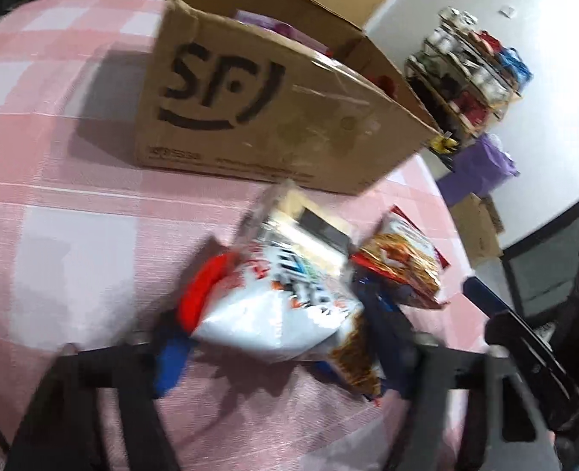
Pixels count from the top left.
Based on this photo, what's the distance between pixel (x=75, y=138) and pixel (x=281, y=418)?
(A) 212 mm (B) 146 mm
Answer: (A)
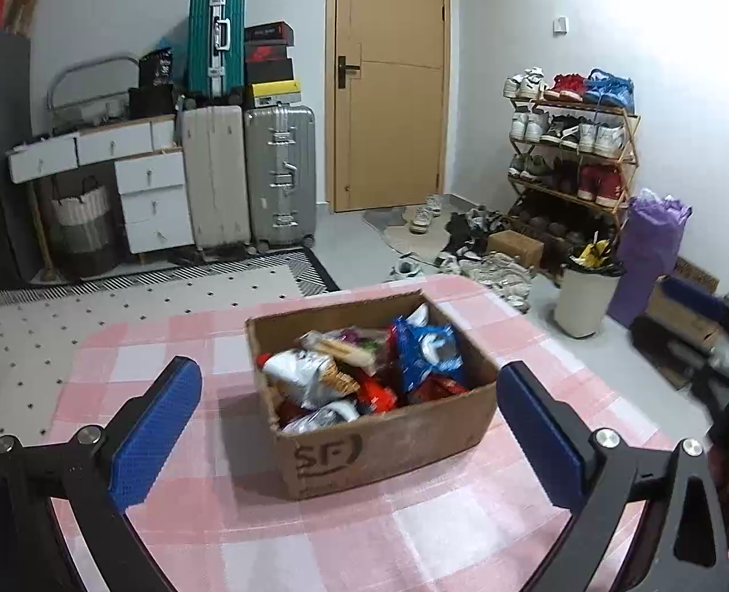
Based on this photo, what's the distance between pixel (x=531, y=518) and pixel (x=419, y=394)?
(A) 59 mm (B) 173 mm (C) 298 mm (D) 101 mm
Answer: (B)
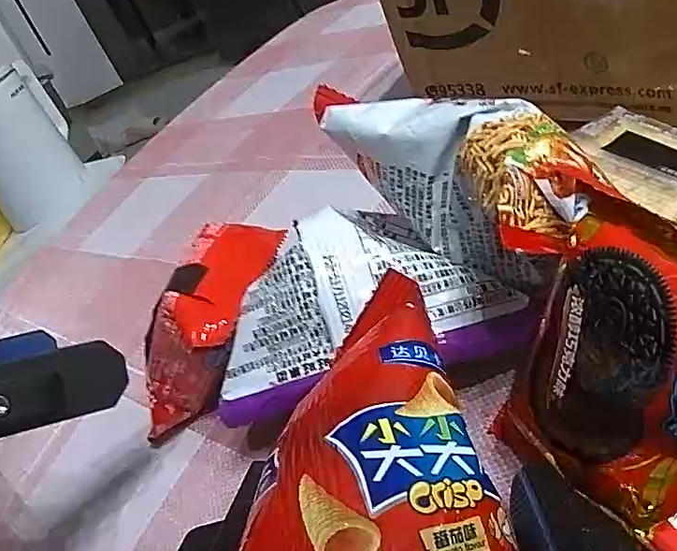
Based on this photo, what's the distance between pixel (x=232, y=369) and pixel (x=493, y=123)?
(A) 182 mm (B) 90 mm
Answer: (B)
